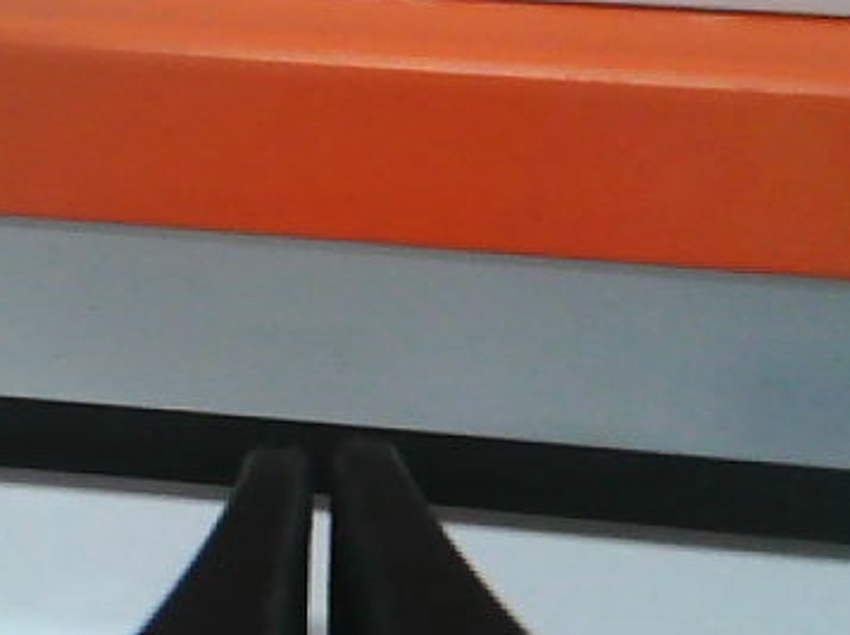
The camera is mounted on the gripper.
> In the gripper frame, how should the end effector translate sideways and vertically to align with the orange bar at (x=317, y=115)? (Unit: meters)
Move 0.001 m right and 0.031 m up.
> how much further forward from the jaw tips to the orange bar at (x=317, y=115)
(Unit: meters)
It's 0.048 m.
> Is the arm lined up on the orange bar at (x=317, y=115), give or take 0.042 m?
Yes
